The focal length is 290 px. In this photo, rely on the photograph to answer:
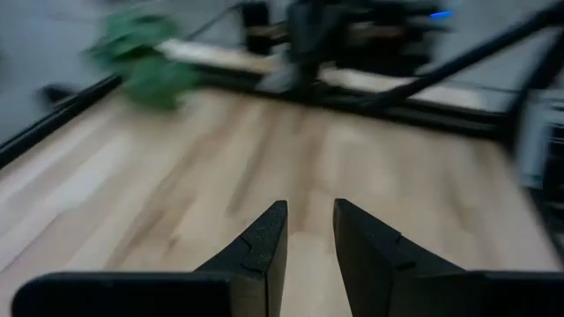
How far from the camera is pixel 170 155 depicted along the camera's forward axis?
425 millimetres

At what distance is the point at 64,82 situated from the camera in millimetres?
486

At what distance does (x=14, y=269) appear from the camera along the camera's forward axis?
0.288 meters

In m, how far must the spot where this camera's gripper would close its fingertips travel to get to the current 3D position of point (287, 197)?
0.273

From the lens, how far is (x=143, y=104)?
1.569ft

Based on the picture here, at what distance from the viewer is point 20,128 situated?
16.76 inches

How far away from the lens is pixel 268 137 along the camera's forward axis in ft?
1.548

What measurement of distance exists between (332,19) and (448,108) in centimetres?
36.3

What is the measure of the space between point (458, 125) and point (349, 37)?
32.0 centimetres

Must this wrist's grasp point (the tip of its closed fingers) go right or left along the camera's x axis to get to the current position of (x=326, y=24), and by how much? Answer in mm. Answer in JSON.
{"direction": "right", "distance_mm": 33}

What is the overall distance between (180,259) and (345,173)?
0.820 feet

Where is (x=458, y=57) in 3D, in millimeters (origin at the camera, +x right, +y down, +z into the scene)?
(270, -161, 439)

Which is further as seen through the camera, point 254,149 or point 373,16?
point 254,149

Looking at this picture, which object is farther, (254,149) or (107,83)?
(107,83)

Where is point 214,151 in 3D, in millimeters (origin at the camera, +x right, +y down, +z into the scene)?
(-107, -15, 438)

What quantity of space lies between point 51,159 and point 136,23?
24.9cm

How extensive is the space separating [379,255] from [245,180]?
0.342 meters

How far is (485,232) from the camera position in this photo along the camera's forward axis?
14.11 inches

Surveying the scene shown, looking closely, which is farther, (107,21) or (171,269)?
(107,21)

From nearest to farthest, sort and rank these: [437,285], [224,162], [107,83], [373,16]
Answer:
1. [437,285]
2. [373,16]
3. [224,162]
4. [107,83]

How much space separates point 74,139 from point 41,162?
55 mm

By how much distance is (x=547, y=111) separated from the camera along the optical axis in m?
0.433

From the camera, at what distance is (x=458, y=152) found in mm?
474

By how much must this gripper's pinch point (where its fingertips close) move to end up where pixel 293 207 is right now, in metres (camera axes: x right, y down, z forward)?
(0.001, 0.040, 0.261)

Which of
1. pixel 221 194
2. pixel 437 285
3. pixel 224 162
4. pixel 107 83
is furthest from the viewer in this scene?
pixel 107 83

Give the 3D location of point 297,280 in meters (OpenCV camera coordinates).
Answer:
(0.014, 0.125, 0.299)

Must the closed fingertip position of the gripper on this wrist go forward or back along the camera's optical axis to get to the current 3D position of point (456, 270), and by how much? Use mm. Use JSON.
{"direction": "back", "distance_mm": 53}
